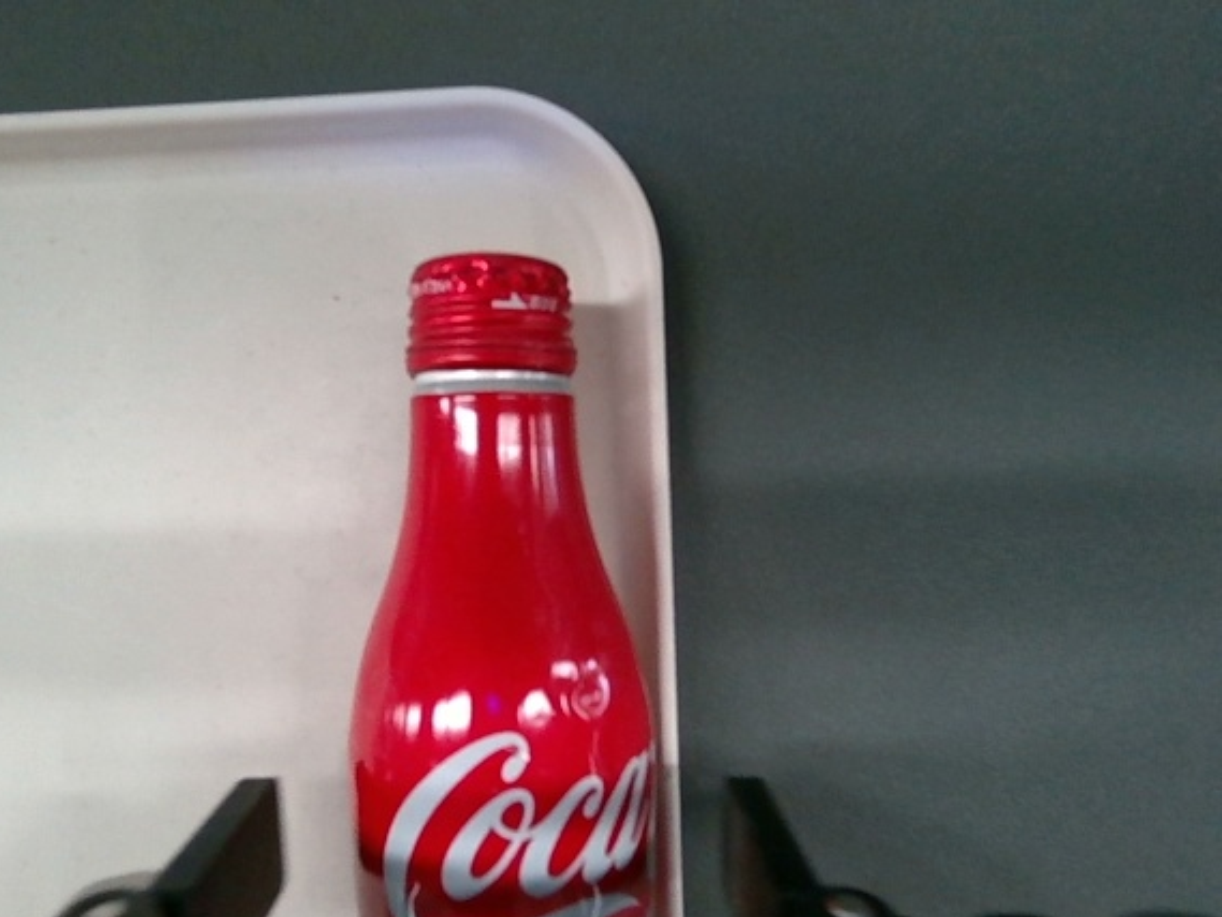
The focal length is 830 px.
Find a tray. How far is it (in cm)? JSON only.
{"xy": [127, 430], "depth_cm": 17.3}
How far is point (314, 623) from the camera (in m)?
0.175
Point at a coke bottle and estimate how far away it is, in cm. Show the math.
Pixel: (503, 645)
Opposite edges: (368, 642), (630, 642)
Span in the image = 630 - 368 = 262 px
True span ≈ 4.4 cm
Distance = focal length · true span / span in the image = 830 · 4.4 / 262 = 13.9 cm
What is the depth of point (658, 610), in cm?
16.8
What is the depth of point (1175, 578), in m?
0.172
